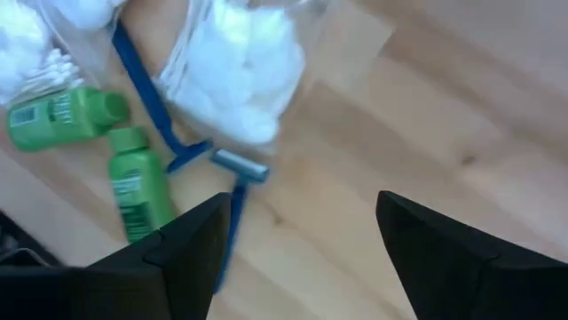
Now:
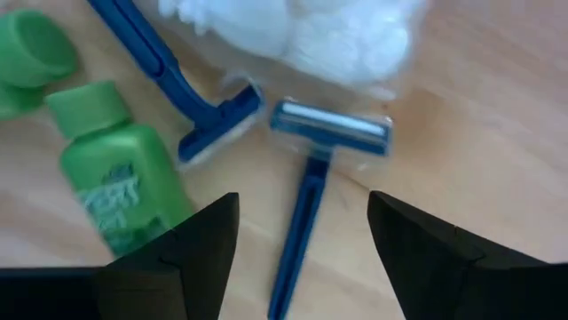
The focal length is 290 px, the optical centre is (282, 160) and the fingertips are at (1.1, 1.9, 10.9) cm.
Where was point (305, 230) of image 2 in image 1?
[232, 228]
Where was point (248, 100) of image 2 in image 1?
[202, 145]
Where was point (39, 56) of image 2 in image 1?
[111, 112]
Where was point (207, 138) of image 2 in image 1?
[179, 162]
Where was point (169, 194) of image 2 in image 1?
[156, 190]
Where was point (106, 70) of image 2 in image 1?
[140, 121]
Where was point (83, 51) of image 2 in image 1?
[132, 111]
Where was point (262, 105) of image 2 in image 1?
[208, 149]
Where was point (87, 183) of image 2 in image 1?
[116, 176]
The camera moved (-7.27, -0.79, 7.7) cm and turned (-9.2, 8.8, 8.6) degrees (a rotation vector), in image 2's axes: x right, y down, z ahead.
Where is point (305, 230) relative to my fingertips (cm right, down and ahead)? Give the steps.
In image 1: (232, 228)
Lens distortion: small
Without the rotation = (232, 228) rotated by (9.2, -8.8, -8.6) degrees = (194, 192)
Parallax in x = 194 − 305 = -111 px
Pixels from centre = 194 − 282 = -88 px
Depth = (focal length × move right − pixels from centre × move ahead) / parallax = (290 × (-7.27) − (-88) × 7.7) / (-111) = (-2108.3 − (-677.6)) / (-111) = -1430.7 / (-111) = 12.9 cm
Right of the camera = (x − centre x) × depth / focal length = (305 − 282) × 12.9 / 290 = 1.0 cm
Down from the camera = (y − centre y) × depth / focal length = (230 − 160) × 12.9 / 290 = 3.1 cm
From the fingertips = (right, down, depth) − fingertips = (1.0, 3.1, 12.9) − (1.1, 1.9, 10.9) = (-0.1, 1.2, 2.0) cm
Between the fingers? no
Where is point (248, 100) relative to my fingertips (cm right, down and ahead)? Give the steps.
In image 1: (202, 145)
Lens distortion: small
Without the rotation = (202, 145) rotated by (9.2, -8.8, -8.6) degrees = (144, 112)
Parallax in x = 144 − 248 = -104 px
Pixels from centre = 144 − 282 = -138 px
Depth = (focal length × move right − pixels from centre × move ahead) / parallax = (290 × (-7.27) − (-138) × 7.7) / (-104) = (-2108.3 − (-1062.6)) / (-104) = -1045.7 / (-104) = 10.1 cm
Right of the camera = (x − centre x) × depth / focal length = (248 − 282) × 10.1 / 290 = -1.2 cm
Down from the camera = (y − centre y) × depth / focal length = (100 − 160) × 10.1 / 290 = -2.1 cm
From the fingertips = (right, down, depth) − fingertips = (-1.2, -2.1, 10.1) − (1.1, 1.9, 10.9) = (-2.3, -4.0, -0.8) cm
Between the fingers? no
